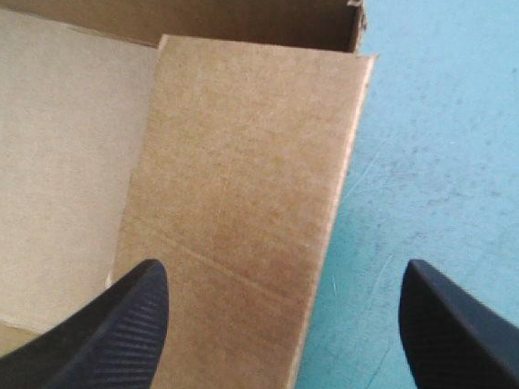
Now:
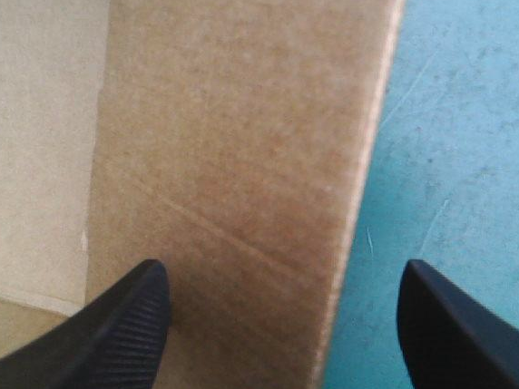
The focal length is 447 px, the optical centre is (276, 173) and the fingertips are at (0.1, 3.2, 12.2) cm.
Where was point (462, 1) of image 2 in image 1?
[400, 115]
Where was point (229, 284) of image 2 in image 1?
[235, 308]
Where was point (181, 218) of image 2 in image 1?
[199, 263]
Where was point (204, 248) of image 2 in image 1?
[217, 284]
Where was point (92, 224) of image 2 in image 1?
[117, 268]
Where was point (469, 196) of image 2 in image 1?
[407, 252]
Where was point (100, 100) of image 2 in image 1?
[133, 175]
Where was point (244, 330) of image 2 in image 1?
[246, 338]
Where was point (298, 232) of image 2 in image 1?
[287, 272]
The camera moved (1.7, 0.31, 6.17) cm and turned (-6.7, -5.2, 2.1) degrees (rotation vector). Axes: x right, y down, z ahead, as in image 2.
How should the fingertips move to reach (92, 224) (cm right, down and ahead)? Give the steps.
Same point in image 1: (117, 268)
Lens distortion: small
Without the rotation = (117, 268) rotated by (6.7, 5.2, -2.1) degrees = (166, 217)
Parallax in x = 166 - 92 = 74 px
Pixels from centre = 166 - 276 = -110 px
Depth = (focal length · move right - pixels from centre · move ahead) / parallax = (447 · 1.7 - (-110) · 6.17) / 74 = (759.9 - (-678.7)) / 74 = 1438.6 / 74 = 19.4 cm
Right of the camera = (x - centre x) · depth / focal length = (92 - 276) · 19.4 / 447 = -8.0 cm
Down from the camera = (y - centre y) · depth / focal length = (224 - 173) · 19.4 / 447 = 2.2 cm
From the fingertips = (right, down, depth) - fingertips = (-8.0, 2.2, 19.4) - (0.1, 3.2, 12.2) = (-8.1, -1.0, 7.2) cm
Between the fingers? no
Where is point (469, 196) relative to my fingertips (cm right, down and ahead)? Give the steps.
Same point in image 1: (407, 252)
Lens distortion: small
Without the rotation = (407, 252) rotated by (6.7, 5.2, -2.1) degrees = (452, 195)
Parallax in x = 452 - 469 = -17 px
Pixels from centre = 452 - 276 = 176 px
Depth = (focal length · move right - pixels from centre · move ahead) / parallax = (447 · 1.7 - 176 · 6.17) / (-17) = (759.9 - 1085.92) / (-17) = -326.02 / (-17) = 19.2 cm
Right of the camera = (x - centre x) · depth / focal length = (469 - 276) · 19.2 / 447 = 8.3 cm
Down from the camera = (y - centre y) · depth / focal length = (196 - 173) · 19.2 / 447 = 1.0 cm
From the fingertips = (right, down, depth) - fingertips = (8.3, 1.0, 19.2) - (0.1, 3.2, 12.2) = (8.2, -2.2, 7.0) cm
Between the fingers? no
